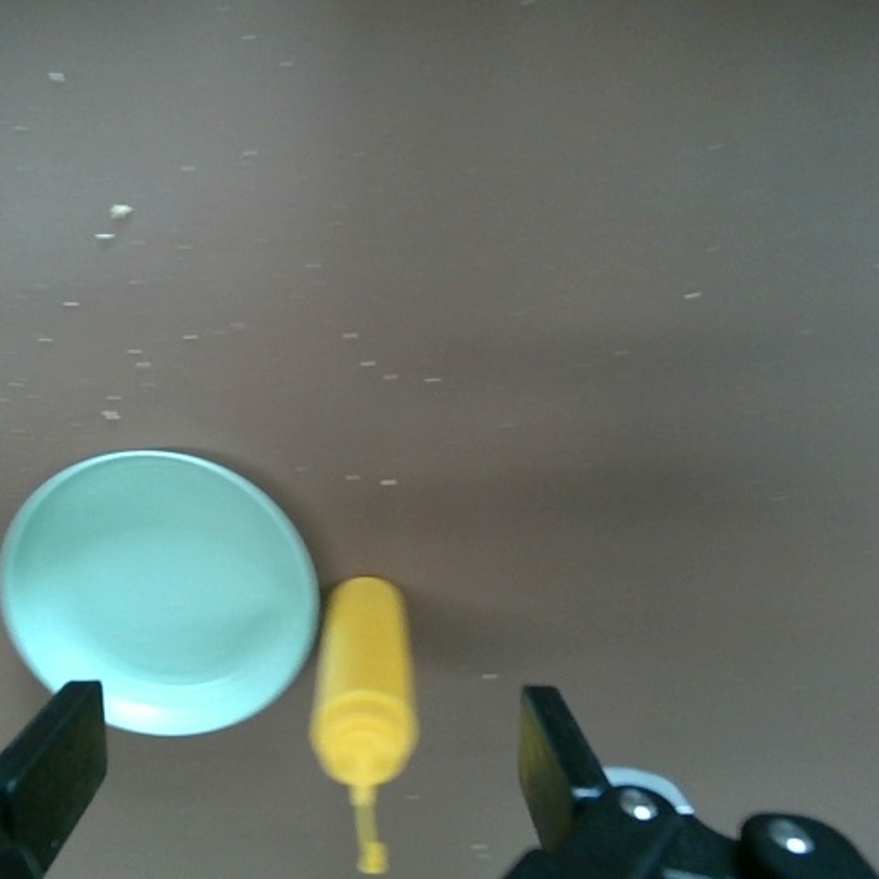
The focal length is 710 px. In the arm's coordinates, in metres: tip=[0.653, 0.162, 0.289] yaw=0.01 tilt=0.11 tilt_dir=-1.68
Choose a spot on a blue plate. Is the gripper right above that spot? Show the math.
Blue plate: at (156, 581)
Spot straight below the gripper: (351, 434)
Gap right in the picture ≈ -0.131 m
Gap up in the picture ≈ -0.098 m
Picture right, in the arm's axes = (cos(yaw), sin(yaw)) = (cos(0.01), sin(0.01)) = (1.000, 0.010)
Picture up, in the arm's axes = (-sin(yaw), cos(yaw)) = (-0.010, 1.000)
Move = gap right × picture right + gap up × picture up = -0.131 × (1.000, 0.010) + (-0.098) × (-0.010, 1.000) = (-0.130, -0.099) m
Goal = tip + move = (0.653, 0.162) + (-0.130, -0.099) = (0.523, 0.063) m
Distance to move = √((-0.130)² + (-0.099)²) = 0.163 m
Lined up (within 0.02 m)? 0.163 ≥ 0.02, so no
